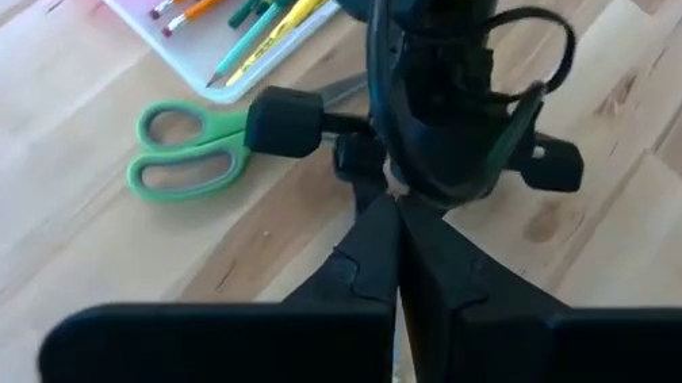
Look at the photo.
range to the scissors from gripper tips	8 in
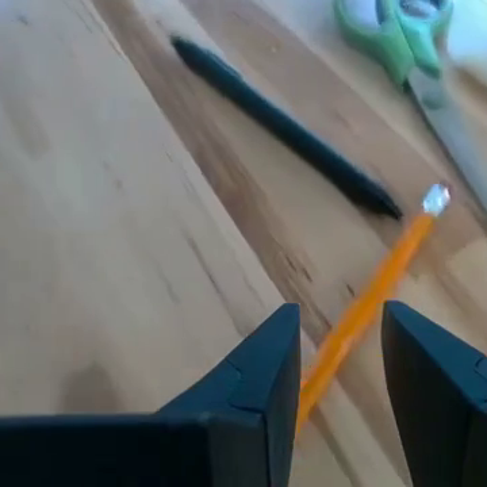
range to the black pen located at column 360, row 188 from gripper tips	3 in
